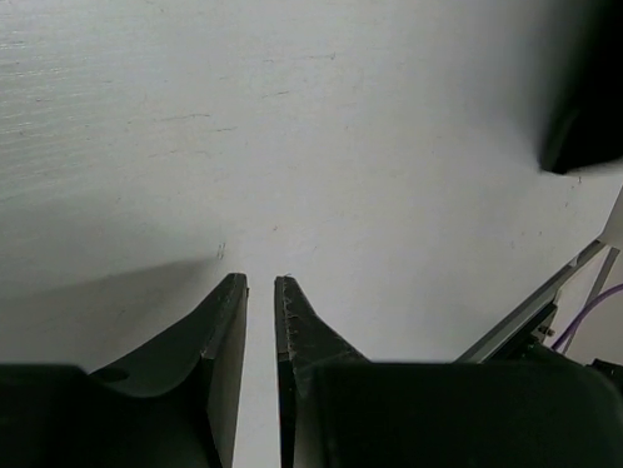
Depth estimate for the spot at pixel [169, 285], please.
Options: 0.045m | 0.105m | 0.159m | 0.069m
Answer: 0.159m
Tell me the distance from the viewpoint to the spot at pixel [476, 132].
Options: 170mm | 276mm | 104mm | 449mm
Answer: 276mm
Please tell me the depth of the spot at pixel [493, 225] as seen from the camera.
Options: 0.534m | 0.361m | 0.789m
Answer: 0.361m
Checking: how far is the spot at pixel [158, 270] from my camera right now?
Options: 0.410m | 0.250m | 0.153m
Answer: 0.153m
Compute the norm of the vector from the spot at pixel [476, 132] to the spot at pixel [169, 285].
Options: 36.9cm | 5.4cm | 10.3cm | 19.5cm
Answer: 19.5cm
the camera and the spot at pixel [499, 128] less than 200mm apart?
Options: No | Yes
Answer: No
